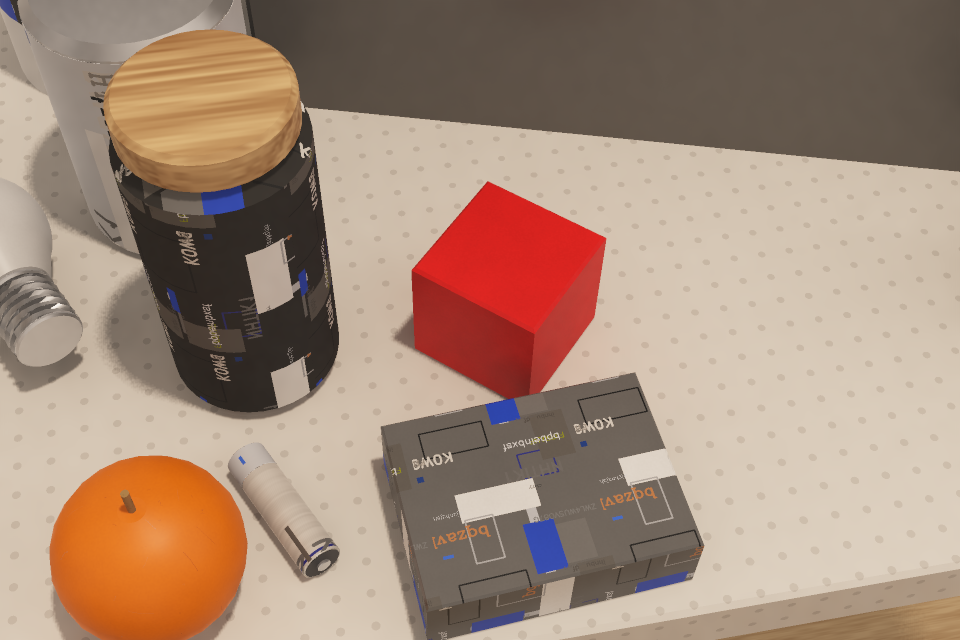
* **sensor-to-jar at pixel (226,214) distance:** 36.1 cm
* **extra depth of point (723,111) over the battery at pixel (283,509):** 10.3 cm
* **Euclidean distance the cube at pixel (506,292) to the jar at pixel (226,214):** 10.7 cm
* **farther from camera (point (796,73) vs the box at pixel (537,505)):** Point (796,73)
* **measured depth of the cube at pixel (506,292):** 42.5 cm
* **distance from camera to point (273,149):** 35.7 cm
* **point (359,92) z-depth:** 53.5 cm
